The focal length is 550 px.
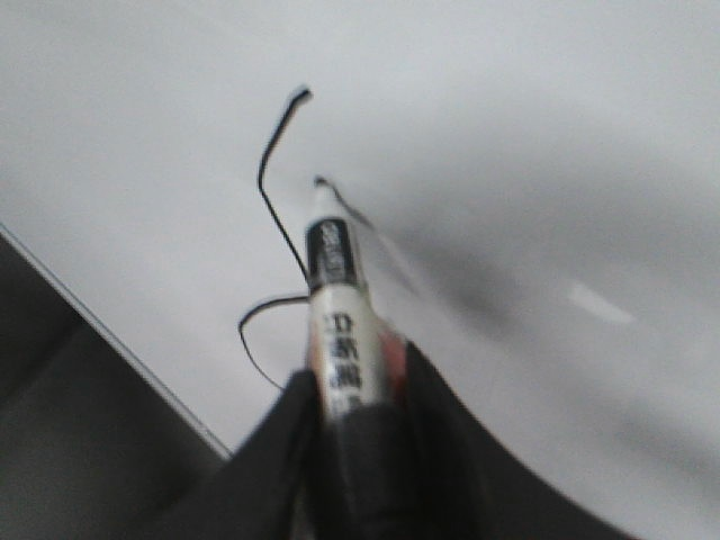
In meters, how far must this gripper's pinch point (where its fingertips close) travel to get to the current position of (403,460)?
0.038

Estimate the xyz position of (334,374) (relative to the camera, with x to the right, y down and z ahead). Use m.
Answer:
(-0.004, 0.023, 0.110)

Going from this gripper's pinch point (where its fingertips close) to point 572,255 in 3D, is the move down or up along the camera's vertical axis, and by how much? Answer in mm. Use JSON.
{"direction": "up", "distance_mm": 32}

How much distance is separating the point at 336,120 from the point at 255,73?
0.034m

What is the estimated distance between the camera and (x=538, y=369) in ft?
0.515

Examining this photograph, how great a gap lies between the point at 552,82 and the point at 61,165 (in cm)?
28.4

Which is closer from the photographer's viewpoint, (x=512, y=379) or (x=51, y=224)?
(x=512, y=379)

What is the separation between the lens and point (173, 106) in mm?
217

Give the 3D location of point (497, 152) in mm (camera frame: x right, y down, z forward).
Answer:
(34, -25, 133)

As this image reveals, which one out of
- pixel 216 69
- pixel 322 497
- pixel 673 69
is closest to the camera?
pixel 322 497

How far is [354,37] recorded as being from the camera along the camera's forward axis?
0.145 m

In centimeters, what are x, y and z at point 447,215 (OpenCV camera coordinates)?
(2.5, -1.1, 15.3)

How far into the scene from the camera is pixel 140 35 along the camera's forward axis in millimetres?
207

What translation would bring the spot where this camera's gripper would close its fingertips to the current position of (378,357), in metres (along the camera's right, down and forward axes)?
(0.002, -0.011, 0.001)

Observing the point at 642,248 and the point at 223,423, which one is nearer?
the point at 642,248

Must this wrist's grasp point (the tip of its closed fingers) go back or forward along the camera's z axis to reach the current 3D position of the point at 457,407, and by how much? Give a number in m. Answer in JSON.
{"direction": "back", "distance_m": 0.024}

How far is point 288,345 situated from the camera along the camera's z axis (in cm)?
24.7

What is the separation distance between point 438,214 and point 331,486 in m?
0.095

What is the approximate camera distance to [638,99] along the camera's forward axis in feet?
0.353

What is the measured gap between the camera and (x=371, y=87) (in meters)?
0.149

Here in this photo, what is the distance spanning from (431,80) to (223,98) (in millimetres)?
88

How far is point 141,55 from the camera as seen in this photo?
0.701ft

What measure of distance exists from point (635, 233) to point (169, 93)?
171 millimetres

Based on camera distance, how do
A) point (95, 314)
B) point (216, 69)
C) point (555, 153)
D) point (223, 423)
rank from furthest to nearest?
point (95, 314) → point (223, 423) → point (216, 69) → point (555, 153)

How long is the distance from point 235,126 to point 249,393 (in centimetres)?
15.9

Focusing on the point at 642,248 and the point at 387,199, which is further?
the point at 387,199

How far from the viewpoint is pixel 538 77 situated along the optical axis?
0.118 m
